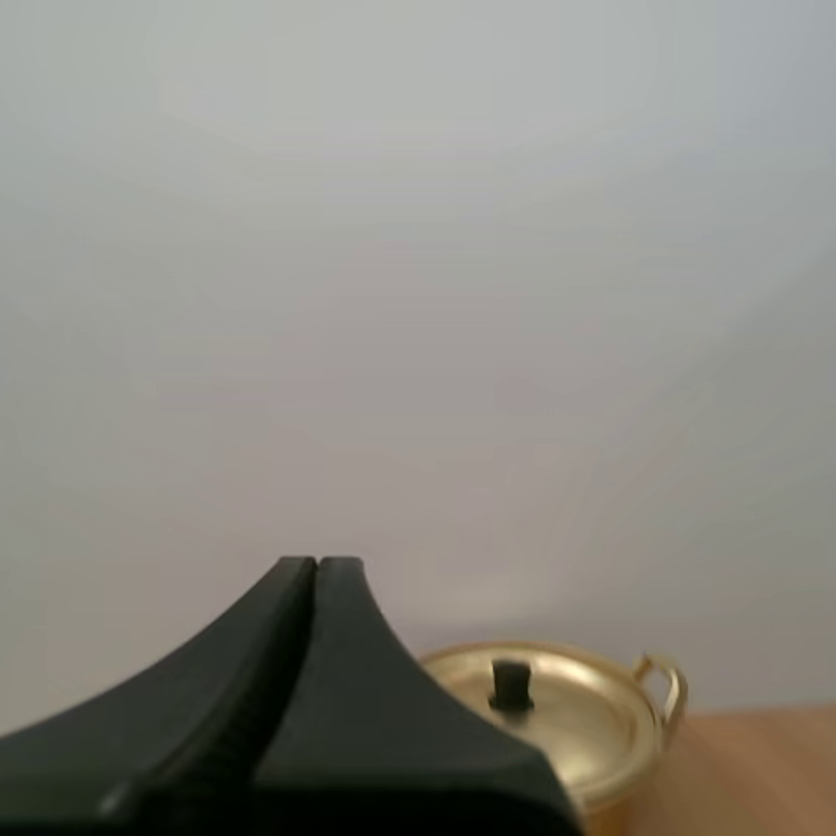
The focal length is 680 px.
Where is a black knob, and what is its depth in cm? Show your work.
Pixel: (511, 697)
Endpoints: (512, 660), (512, 711)
Size in pixels = 711 - 660 = 51 px
Actual size ≈ 2.9 cm
Distance = focal length * actual size / size in pixels = 680 * 2.9 / 51 = 38.7 cm
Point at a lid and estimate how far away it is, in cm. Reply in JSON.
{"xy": [568, 701], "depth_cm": 41.9}
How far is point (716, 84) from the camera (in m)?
0.457
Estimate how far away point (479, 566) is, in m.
0.505
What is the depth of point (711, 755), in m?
0.475
